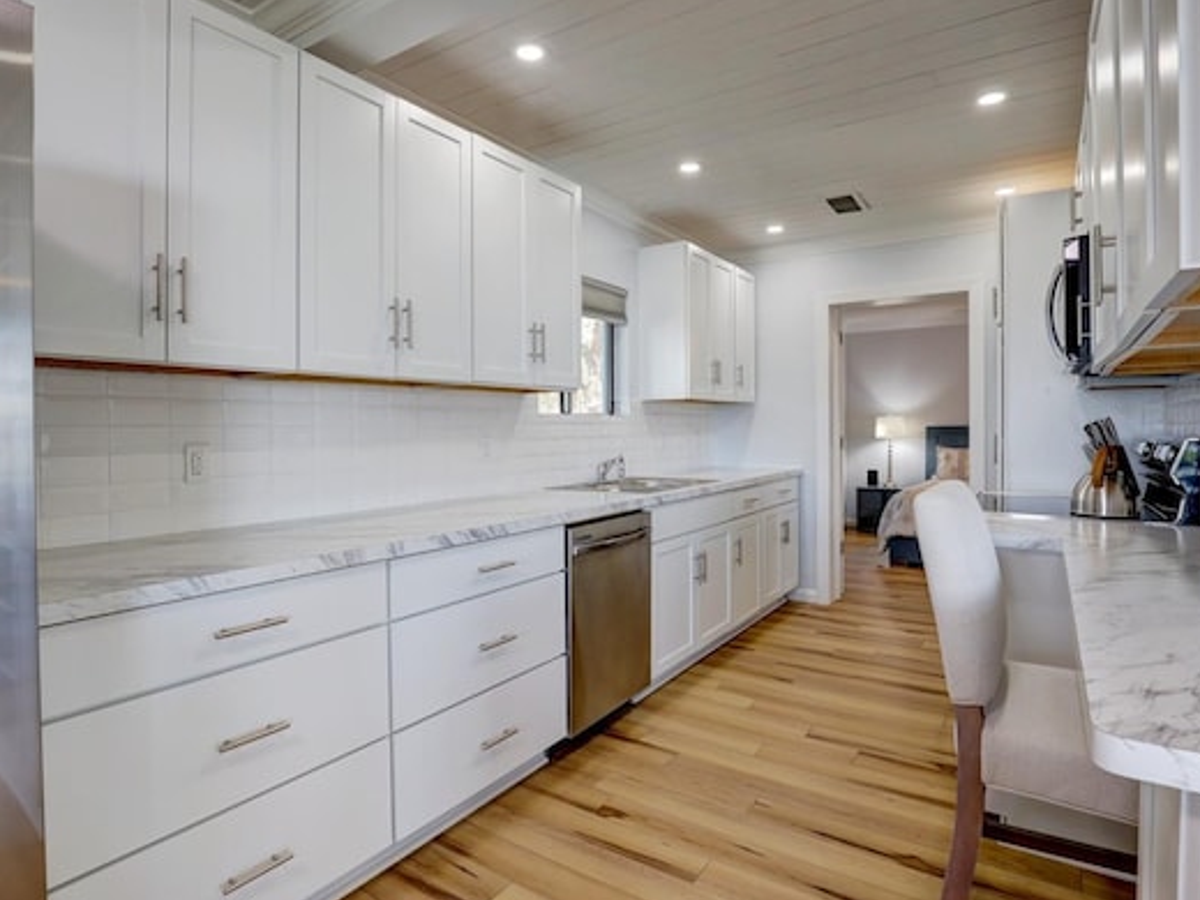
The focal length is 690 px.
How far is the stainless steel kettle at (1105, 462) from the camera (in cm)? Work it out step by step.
Edges: (1105, 416), (1105, 519)
Actual size ~ 35.8 cm
Apparent size = 519 - 416 = 103 px
Distance from the camera = focal length * actual size / apparent size = 690 * 35.8 / 103 = 239.8 cm
